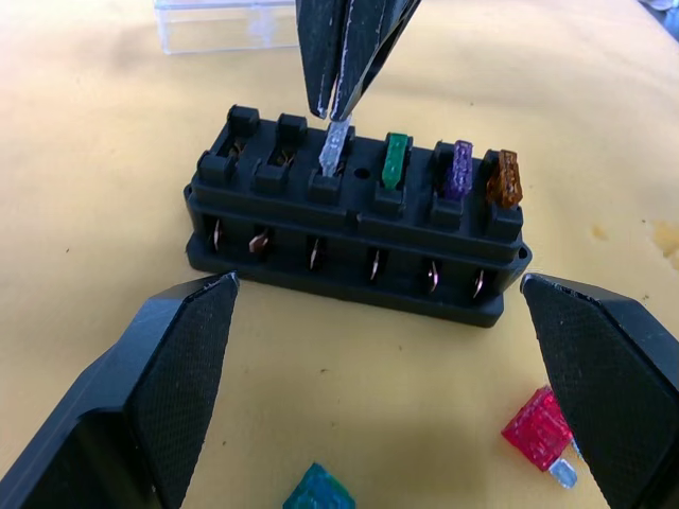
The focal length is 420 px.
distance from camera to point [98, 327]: 11.7 centimeters
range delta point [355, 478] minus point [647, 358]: 3.8 centimeters
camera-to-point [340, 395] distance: 11.1 centimeters
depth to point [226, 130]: 12.8 centimeters
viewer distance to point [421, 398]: 11.2 centimeters
